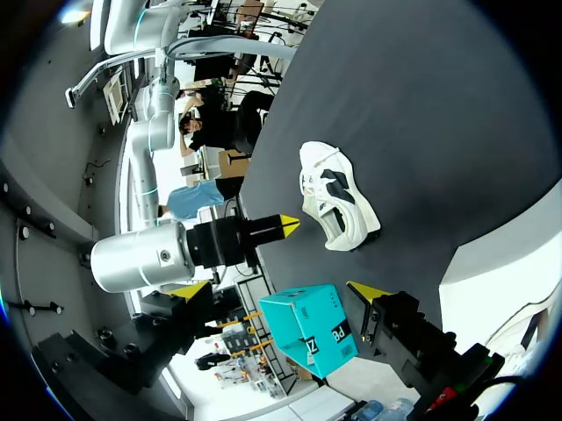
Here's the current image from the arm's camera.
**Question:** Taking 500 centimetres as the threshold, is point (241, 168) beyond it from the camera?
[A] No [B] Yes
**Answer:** [A]

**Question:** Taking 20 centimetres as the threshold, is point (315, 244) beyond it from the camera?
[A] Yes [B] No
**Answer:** [A]

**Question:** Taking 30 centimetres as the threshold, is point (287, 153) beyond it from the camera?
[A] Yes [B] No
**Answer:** [A]

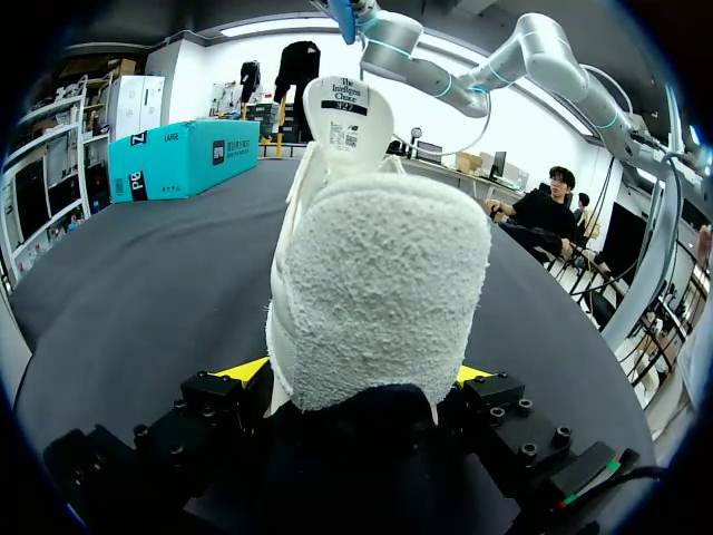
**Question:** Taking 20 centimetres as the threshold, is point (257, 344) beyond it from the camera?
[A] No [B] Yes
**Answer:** [A]

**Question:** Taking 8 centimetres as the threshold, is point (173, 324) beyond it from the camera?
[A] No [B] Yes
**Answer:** [B]

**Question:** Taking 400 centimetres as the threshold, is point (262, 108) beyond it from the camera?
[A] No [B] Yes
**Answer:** [A]

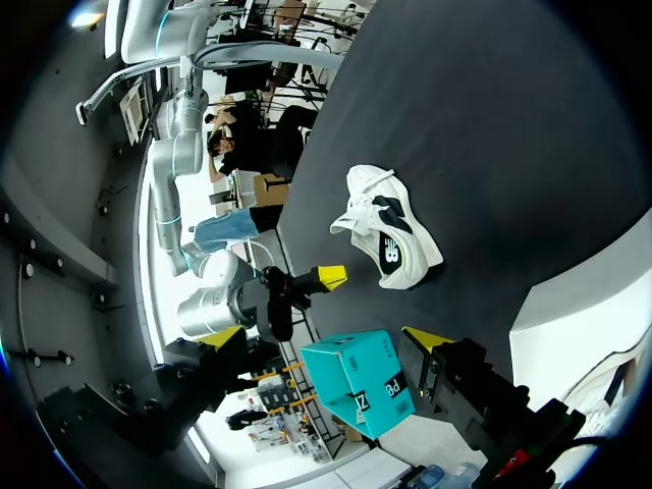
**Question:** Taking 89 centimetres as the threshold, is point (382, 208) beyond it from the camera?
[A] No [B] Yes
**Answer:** [A]

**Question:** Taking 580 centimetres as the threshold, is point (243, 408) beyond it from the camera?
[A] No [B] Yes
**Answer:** [A]

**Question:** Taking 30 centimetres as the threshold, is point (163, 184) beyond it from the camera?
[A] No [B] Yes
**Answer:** [B]

